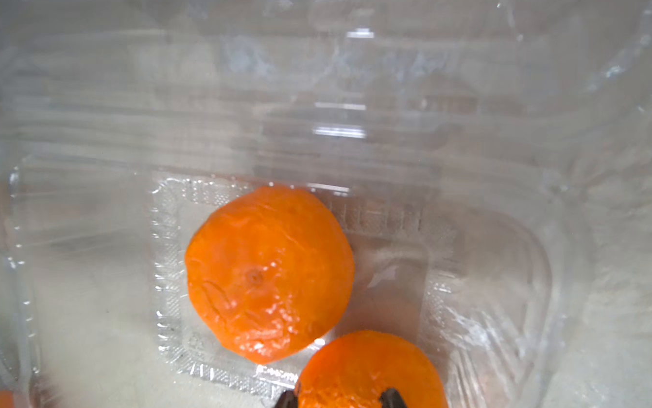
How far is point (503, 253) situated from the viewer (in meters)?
0.119

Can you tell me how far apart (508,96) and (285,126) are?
0.277ft

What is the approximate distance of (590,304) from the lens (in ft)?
0.369

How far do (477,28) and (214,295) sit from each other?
12.3 centimetres

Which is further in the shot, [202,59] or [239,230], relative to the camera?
[202,59]

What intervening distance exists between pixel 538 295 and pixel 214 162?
14.3 cm

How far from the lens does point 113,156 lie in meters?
0.168

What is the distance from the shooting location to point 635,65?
10.2cm

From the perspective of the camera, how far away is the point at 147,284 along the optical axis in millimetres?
173

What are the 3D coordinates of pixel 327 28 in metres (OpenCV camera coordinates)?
(0.001, -0.061, 0.129)

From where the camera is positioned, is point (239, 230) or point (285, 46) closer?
point (239, 230)

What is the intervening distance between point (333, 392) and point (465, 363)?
61 millimetres

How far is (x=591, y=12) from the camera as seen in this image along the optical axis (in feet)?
0.343

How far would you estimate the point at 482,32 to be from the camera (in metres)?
0.114

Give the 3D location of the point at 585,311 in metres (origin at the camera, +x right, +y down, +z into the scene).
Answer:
(0.095, 0.037, 0.113)

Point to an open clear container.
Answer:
(549, 263)

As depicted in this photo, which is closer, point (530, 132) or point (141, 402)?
point (530, 132)

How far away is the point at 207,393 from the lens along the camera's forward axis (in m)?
0.171
